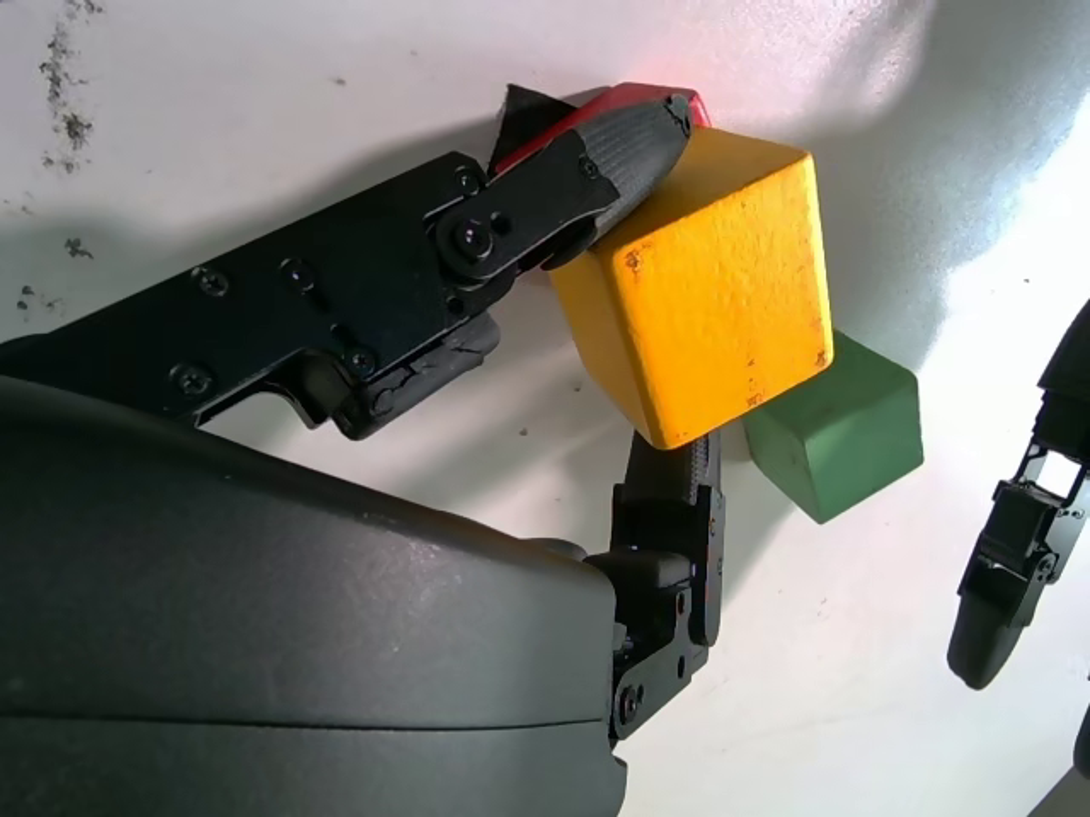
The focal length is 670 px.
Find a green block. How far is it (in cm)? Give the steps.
Pixel: (838, 438)
Endpoints: (780, 488), (906, 371)
Apparent size = √((906 − 780)² + (488 − 371)²) = 172 px
Actual size ≈ 6.4 cm
Distance from the camera = focal length × actual size ÷ apparent size = 670 × 6.4 ÷ 172 = 24.9 cm
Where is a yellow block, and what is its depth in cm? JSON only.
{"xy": [699, 305], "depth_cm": 12.3}
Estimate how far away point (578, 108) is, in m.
0.196
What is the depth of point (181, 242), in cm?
18.0
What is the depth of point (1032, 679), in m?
0.460
